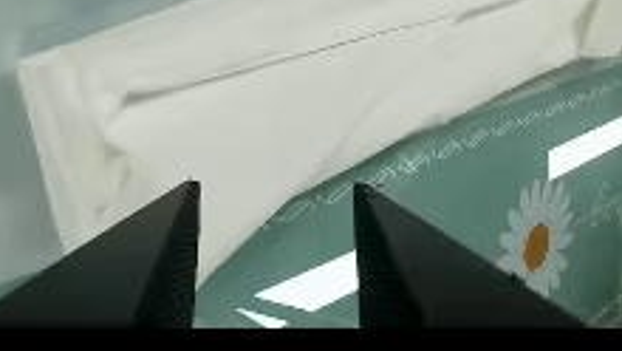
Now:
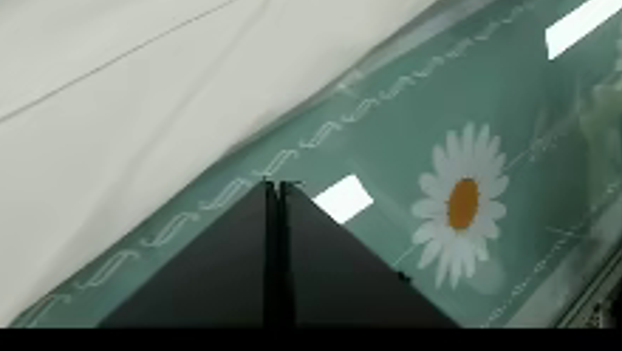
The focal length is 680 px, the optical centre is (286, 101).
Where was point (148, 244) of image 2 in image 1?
[322, 201]
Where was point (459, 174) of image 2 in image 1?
[537, 218]
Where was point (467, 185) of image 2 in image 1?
[542, 231]
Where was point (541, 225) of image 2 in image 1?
[591, 288]
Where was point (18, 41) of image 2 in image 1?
[278, 12]
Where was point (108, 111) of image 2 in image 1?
[319, 84]
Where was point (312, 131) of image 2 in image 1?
[443, 145]
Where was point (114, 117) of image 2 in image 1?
[321, 90]
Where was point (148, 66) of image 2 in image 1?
[350, 57]
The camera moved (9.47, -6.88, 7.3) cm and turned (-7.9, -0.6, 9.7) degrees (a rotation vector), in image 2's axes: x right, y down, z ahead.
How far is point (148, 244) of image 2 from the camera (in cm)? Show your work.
In image 1: (322, 201)
Lens distortion: small
With the camera's turn undone = (322, 201) rotated by (7.9, 0.6, -9.7) degrees = (337, 99)
Shift in x = 337 - 148 = 189 px
Pixels from centre = 337 - 286 = 51 px
Depth = (focal length × move right - pixels from centre × move ahead) / shift = (680 × 9.47 - 51 × 7.3) / 189 = (6439.6 - 372.3) / 189 = 6067.3 / 189 = 32.1 cm
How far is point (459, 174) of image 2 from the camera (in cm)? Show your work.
In image 1: (537, 218)
Lens distortion: small
With the camera's turn undone = (537, 218) rotated by (7.9, 0.6, -9.7) degrees = (551, 80)
Shift in y = 80 - 174 = -94 px
Pixels from centre = 80 - 101 = -21 px
Depth = (focal length × move down - pixels from centre × move ahead) / shift = (680 × (-6.88) - (-21) × 7.3) / (-94) = (-4678.4 - (-153.3)) / (-94) = -4525.1 / (-94) = 48.1 cm
